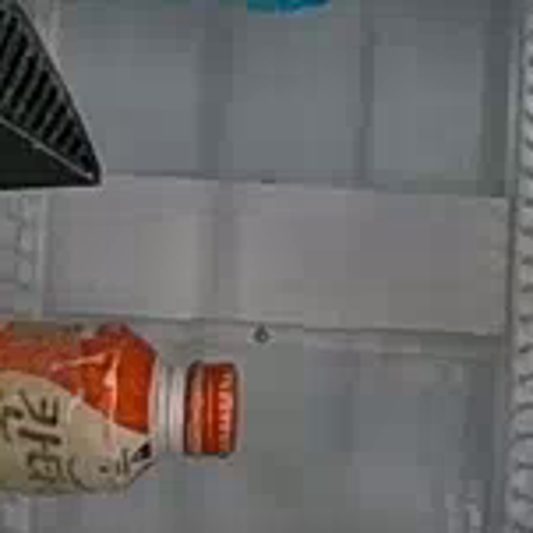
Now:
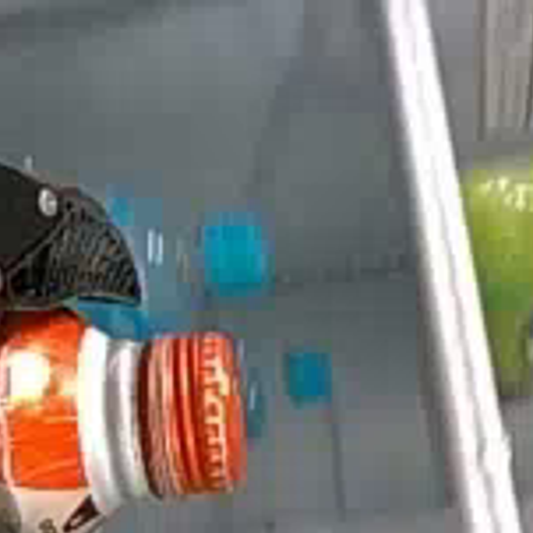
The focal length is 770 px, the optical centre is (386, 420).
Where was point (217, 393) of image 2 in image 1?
moved
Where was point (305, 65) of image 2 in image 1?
out of view
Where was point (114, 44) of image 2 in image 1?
out of view
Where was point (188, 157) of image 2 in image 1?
out of view
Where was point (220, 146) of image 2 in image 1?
out of view
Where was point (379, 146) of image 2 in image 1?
out of view
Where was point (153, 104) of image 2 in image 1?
out of view
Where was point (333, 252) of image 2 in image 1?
out of view
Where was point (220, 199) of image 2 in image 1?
out of view
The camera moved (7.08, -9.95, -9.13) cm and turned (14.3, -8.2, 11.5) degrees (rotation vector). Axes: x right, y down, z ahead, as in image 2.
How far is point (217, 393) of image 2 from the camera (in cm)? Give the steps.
Match in image 1: it moved, so can't triangulate
Estimated depth ≈ 16.4 cm
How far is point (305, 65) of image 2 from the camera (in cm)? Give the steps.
Match in image 1: out of view, so can't triangulate
Estimated depth ≈ 38.2 cm
